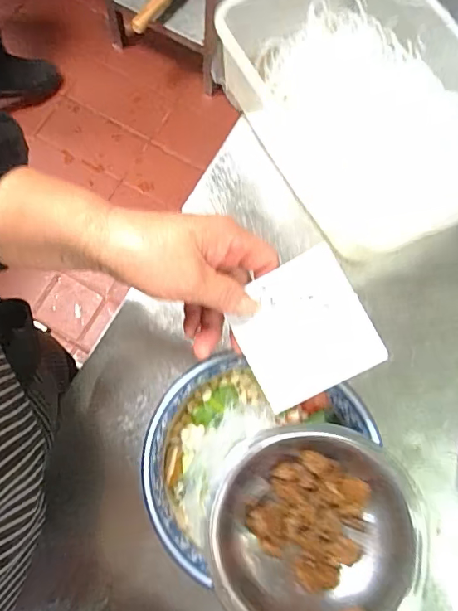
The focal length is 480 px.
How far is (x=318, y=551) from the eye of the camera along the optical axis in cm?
31.8

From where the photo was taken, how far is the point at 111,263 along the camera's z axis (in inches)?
10.97

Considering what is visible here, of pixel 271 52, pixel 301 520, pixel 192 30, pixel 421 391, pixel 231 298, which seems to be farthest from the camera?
pixel 192 30

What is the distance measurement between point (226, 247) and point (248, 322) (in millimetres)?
54

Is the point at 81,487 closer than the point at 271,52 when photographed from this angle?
Yes

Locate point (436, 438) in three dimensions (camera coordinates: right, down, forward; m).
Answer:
(0.178, 0.116, 0.441)

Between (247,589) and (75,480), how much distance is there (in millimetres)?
187

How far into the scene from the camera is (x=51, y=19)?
137.5 cm

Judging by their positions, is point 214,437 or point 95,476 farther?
point 95,476

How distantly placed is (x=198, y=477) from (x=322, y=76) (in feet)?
1.350

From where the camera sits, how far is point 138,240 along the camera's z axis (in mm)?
273

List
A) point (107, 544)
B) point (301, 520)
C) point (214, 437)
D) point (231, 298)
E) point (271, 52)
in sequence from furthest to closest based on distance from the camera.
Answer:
point (271, 52) → point (107, 544) → point (214, 437) → point (301, 520) → point (231, 298)

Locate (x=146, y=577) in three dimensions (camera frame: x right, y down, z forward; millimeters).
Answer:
(-71, 227, 402)

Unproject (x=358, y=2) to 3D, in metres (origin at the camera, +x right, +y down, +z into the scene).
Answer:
(0.132, -0.315, 0.512)

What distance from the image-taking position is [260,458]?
326mm

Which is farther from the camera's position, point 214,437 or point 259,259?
point 214,437

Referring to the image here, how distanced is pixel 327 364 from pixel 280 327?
0.037 metres

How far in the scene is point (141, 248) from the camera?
27.2 cm

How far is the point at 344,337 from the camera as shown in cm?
30.7

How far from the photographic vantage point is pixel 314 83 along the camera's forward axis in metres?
0.508

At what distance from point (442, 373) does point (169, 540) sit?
11.22 inches

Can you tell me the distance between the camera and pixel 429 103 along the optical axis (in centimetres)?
48.2

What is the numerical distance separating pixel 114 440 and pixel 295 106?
0.379 m
